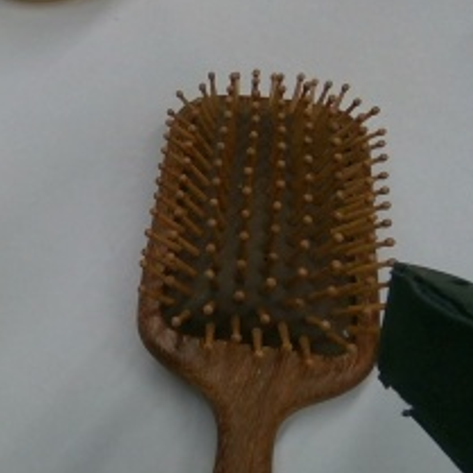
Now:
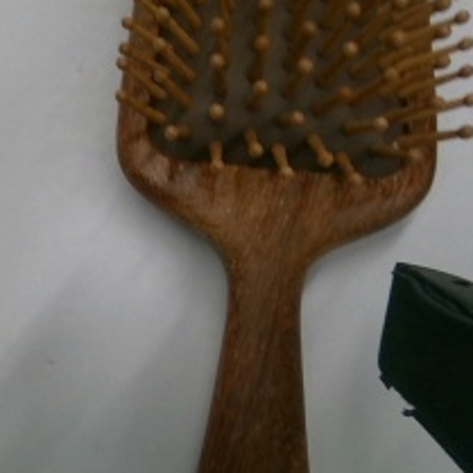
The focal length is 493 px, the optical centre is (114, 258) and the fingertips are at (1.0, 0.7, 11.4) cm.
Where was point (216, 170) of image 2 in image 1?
[209, 349]
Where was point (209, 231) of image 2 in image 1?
[203, 391]
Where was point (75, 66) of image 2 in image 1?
[108, 246]
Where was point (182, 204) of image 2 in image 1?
[184, 368]
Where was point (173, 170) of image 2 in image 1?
[178, 341]
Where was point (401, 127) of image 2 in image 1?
[351, 319]
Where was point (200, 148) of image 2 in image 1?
[199, 325]
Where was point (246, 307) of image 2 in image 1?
[229, 454]
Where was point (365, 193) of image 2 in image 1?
[322, 368]
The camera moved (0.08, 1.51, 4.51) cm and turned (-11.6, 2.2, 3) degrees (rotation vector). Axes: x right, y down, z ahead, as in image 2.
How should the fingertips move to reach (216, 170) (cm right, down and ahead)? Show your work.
Match in image 1: (209, 349)
Lens distortion: small
With the camera's turn undone = (209, 349) rotated by (11.6, -2.2, -3) degrees = (190, 243)
Disparity in y = 243 - 170 = 73 px
Pixels from centre = 243 - 258 = -15 px
Depth = (focal length * move down - pixels from centre * move ahead) / disparity = (493 * 1.51 - (-15) * 4.51) / 73 = (744.43 - (-67.65)) / 73 = 812.08 / 73 = 11.1 cm
Right of the camera = (x - centre x) * depth / focal length = (216 - 114) * 11.1 / 493 = 2.3 cm
Down from the camera = (y - centre y) * depth / focal length = (170 - 258) * 11.1 / 493 = -2.0 cm
Offset = (right, down, depth) - fingertips = (2.3, -2.0, 11.1) - (1.0, 0.7, 11.4) = (1.3, -2.7, -0.3) cm
Between the fingers? no
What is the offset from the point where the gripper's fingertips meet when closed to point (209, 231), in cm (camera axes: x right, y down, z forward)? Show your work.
Match in image 1: (203, 391)
Lens distortion: small
With the camera's turn undone = (203, 391) rotated by (11.6, -2.2, -3) degrees = (185, 284)
Disparity in y = 284 - 231 = 53 px
Pixels from centre = 284 - 258 = 26 px
Depth = (focal length * move down - pixels from centre * move ahead) / disparity = (493 * 1.51 - 26 * 4.51) / 53 = (744.43 - 117.26) / 53 = 627.17 / 53 = 11.8 cm
Right of the camera = (x - centre x) * depth / focal length = (209 - 114) * 11.8 / 493 = 2.3 cm
Down from the camera = (y - centre y) * depth / focal length = (231 - 258) * 11.8 / 493 = -0.6 cm
Offset = (right, down, depth) - fingertips = (2.3, -0.6, 11.8) - (1.0, 0.7, 11.4) = (1.3, -1.3, 0.4) cm
Between the fingers? maybe
